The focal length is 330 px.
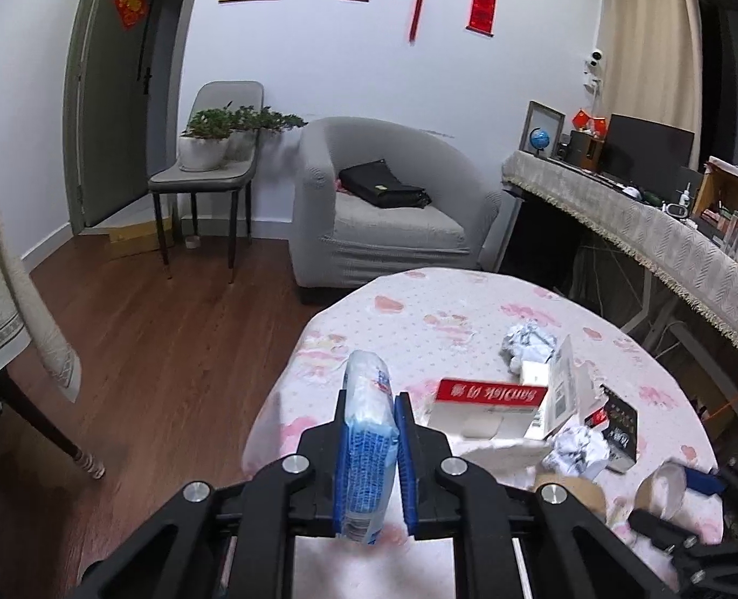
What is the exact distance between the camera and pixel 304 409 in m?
0.214

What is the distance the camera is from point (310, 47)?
119.5cm

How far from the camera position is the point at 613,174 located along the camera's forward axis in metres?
1.286

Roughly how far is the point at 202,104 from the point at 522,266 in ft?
5.789

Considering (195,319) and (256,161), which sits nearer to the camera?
(195,319)

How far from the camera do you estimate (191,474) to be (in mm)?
600

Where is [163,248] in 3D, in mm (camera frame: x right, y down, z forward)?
(-857, -226, 1183)

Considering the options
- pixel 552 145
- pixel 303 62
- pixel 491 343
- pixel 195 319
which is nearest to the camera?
pixel 491 343

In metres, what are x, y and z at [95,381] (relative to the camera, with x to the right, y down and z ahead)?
(-0.834, 0.232, 0.728)

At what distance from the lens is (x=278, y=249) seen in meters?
1.594

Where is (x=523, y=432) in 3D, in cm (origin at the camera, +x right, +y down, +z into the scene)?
(10.8, 9.2, 20.0)

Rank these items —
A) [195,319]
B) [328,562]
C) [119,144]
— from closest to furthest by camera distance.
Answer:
[328,562], [195,319], [119,144]

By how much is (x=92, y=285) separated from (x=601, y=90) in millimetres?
2775

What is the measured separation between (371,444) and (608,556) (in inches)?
2.93

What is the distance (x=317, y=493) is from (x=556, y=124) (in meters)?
1.993

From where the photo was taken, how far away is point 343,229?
104.3 centimetres

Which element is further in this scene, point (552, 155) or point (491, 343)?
point (552, 155)

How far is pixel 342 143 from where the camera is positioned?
131.3 cm

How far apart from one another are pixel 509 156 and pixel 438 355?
1.659 meters

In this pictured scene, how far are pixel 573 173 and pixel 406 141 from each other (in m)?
0.747

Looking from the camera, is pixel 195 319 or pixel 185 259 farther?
pixel 185 259

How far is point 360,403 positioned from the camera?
0.342 ft

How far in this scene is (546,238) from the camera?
4.916 ft
